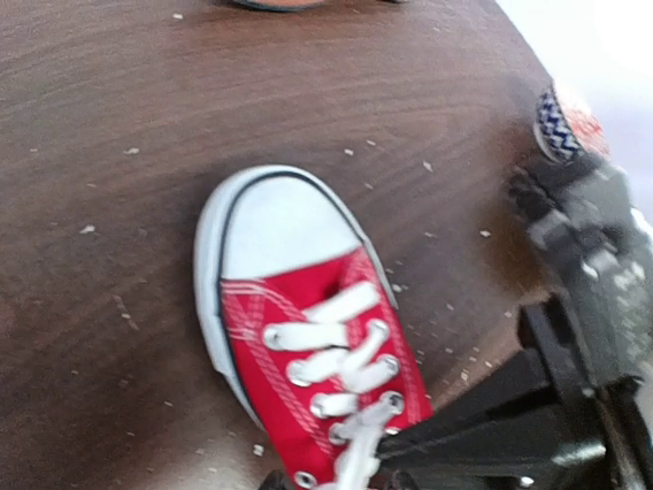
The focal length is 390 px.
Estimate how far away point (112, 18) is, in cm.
17.8
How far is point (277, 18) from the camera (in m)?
0.238
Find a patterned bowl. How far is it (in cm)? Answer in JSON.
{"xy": [567, 129], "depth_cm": 31.0}
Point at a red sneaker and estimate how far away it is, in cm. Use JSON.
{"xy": [306, 339], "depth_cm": 14.6}
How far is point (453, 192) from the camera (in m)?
0.276
